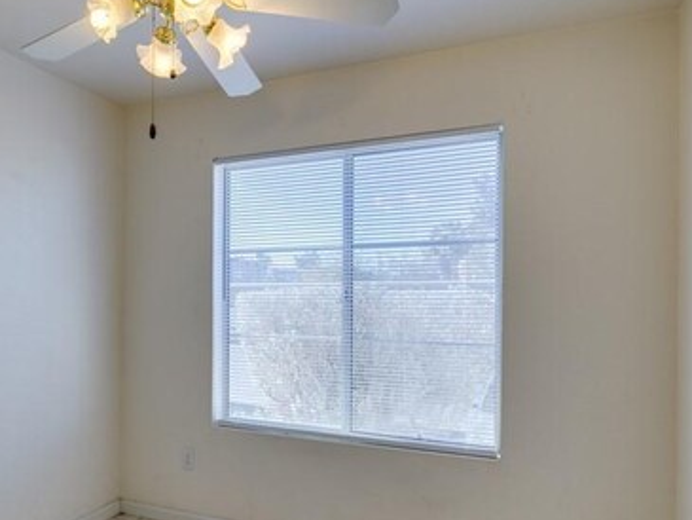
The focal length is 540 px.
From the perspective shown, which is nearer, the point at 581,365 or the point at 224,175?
the point at 581,365

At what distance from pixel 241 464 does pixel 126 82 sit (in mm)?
2233

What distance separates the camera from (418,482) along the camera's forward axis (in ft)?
8.51

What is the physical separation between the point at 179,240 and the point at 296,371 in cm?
105

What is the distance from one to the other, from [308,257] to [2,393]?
1692 mm

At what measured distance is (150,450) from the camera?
3.12m

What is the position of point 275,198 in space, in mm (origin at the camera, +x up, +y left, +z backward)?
(339, 409, -3055)

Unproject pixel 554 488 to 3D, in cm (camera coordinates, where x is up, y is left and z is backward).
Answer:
(-100, -90, -241)

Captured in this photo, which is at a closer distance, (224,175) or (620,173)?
(620,173)

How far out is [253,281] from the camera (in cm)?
306

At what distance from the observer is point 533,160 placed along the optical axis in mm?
2542

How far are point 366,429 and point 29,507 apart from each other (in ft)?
5.89

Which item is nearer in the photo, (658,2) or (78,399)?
(658,2)

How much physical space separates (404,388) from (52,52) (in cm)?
207

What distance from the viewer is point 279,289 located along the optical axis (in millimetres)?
3003

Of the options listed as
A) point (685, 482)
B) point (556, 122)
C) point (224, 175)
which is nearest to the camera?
point (685, 482)

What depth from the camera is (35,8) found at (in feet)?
7.25

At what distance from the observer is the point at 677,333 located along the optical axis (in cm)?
230

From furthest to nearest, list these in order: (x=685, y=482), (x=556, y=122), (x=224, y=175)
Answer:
1. (x=224, y=175)
2. (x=556, y=122)
3. (x=685, y=482)

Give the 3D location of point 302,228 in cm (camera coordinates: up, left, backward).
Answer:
(16, 25, -299)

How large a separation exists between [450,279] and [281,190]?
3.47 ft

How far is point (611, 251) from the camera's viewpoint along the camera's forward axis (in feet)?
7.90

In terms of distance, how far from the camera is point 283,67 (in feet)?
9.39
